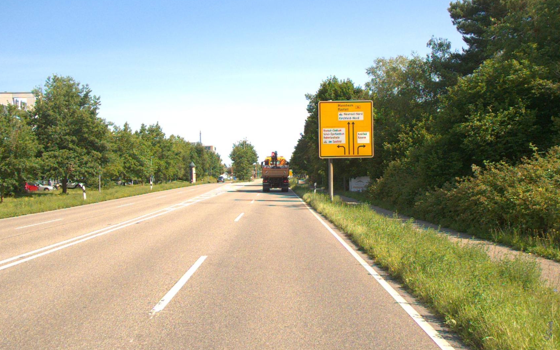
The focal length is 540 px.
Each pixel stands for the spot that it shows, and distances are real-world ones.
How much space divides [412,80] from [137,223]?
30.1 m

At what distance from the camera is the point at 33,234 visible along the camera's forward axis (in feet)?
47.5

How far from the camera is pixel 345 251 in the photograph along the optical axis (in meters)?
10.8

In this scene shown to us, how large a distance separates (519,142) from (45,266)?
1705cm

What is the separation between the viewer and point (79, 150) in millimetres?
55315

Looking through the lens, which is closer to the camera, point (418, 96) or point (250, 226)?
point (250, 226)

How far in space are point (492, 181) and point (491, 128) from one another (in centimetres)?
489

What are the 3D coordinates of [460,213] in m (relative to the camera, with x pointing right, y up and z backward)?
(5.80, -1.19, -17.10)

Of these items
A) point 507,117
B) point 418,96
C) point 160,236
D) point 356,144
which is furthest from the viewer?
point 418,96

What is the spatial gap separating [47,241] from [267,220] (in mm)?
7535

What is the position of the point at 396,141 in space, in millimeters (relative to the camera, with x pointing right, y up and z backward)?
(7629, 2106, -34929)

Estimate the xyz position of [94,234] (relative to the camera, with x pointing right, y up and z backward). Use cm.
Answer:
(-478, -146, -1387)

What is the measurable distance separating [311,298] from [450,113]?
58.5ft

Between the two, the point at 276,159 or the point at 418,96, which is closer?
the point at 418,96

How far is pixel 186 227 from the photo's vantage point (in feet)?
50.8

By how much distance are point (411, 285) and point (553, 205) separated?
685cm

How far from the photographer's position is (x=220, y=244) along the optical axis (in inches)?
458

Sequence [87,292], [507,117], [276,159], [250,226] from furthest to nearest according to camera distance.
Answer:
[276,159] → [507,117] → [250,226] → [87,292]

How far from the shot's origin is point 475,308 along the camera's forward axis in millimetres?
5395

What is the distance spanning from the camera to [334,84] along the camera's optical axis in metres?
49.3

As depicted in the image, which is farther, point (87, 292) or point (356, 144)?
point (356, 144)

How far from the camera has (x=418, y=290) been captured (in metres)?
6.94

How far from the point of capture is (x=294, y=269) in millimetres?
8615
